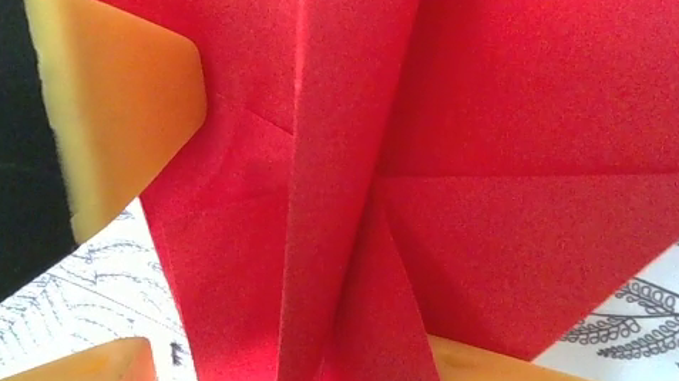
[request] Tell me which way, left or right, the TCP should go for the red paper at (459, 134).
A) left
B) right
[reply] B
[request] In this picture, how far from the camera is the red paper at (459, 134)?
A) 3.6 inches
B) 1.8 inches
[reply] A
